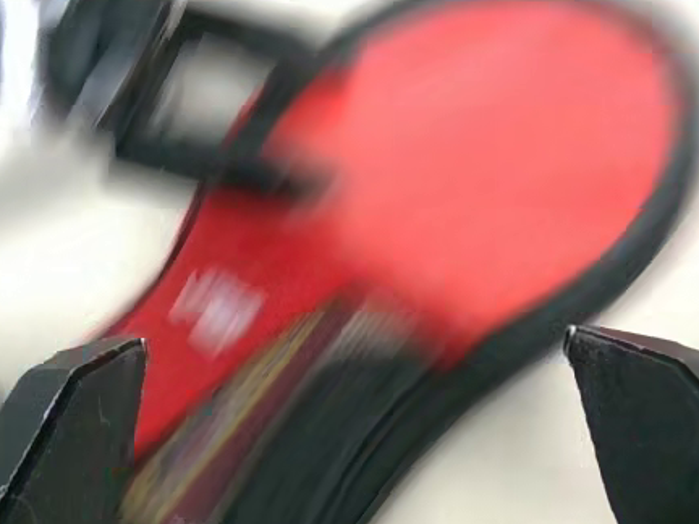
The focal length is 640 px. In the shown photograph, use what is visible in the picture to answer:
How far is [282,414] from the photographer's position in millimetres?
205

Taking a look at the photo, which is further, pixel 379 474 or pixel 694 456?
pixel 379 474

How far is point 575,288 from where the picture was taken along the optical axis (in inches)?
8.13

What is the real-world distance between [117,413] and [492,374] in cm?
14.0

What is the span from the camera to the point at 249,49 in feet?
0.860

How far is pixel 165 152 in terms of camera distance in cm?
23.0

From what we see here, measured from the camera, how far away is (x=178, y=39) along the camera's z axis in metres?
0.236

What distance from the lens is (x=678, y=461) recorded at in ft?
0.260

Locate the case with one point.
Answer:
(500, 143)

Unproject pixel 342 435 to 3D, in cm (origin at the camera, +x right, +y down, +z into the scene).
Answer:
(-0.2, 5.4, 19.8)

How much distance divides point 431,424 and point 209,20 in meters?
0.167

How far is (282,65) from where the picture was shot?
271mm

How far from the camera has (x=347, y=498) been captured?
191 mm

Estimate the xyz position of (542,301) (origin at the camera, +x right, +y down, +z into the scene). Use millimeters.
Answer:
(60, 13, 206)

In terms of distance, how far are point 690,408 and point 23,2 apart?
23.2 centimetres

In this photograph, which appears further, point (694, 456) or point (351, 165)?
point (351, 165)

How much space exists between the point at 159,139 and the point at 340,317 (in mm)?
94
